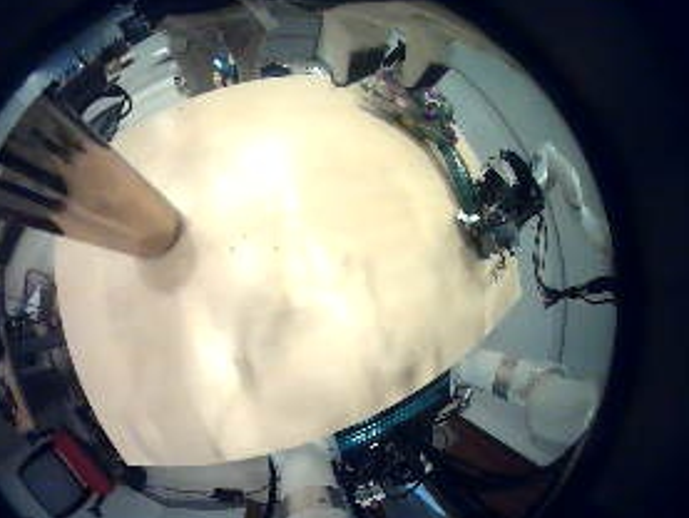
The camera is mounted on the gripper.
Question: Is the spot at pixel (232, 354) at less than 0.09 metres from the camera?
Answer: nope

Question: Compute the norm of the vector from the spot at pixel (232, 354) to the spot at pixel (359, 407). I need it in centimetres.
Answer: 22.8 centimetres

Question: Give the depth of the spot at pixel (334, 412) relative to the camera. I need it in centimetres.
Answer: 24.3 centimetres

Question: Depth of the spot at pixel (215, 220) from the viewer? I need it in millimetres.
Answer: 229 millimetres

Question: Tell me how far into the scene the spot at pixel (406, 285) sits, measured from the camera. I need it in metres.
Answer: 0.331 metres

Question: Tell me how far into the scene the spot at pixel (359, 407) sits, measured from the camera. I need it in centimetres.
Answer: 26.1 centimetres

